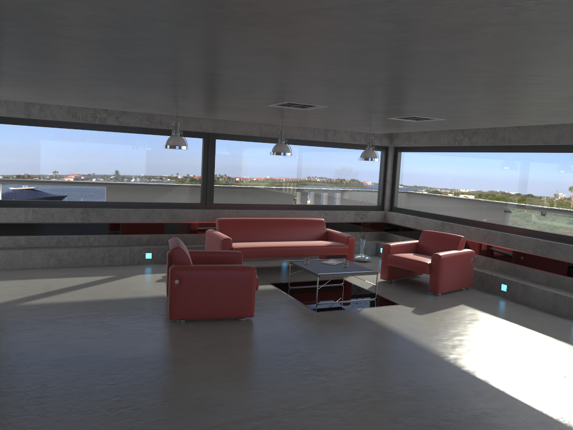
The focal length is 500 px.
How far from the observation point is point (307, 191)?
35.2ft

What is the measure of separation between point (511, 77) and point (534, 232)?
17.5 feet

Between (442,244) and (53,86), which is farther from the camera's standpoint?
(442,244)

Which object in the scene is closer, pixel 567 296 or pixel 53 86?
pixel 53 86

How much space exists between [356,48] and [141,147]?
276 inches

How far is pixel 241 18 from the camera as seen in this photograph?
242 cm

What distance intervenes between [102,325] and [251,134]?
5.30 m

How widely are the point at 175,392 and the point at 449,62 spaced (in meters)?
3.29

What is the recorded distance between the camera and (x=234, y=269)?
236 inches

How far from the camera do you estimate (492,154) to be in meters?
8.93

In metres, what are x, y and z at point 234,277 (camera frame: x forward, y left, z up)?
(5.98, 0.62, -0.76)

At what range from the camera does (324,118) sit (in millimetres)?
7345

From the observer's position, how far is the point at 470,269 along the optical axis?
8.29 meters

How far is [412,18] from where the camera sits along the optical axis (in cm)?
227

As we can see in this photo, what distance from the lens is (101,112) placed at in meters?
8.68

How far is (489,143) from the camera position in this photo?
8748 mm

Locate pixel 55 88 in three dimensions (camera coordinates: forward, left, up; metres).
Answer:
(5.50, 2.56, 1.41)

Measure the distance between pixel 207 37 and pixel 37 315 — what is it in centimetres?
451

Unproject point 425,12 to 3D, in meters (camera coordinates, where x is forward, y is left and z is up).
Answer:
(2.17, -0.61, 0.89)

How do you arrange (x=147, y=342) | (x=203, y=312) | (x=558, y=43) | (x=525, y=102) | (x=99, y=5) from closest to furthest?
(x=99, y=5) < (x=558, y=43) < (x=525, y=102) < (x=147, y=342) < (x=203, y=312)

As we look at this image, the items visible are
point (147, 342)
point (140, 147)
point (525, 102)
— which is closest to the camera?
point (525, 102)

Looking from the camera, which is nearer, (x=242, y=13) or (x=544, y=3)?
(x=544, y=3)

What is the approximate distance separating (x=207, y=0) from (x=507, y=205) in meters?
7.73
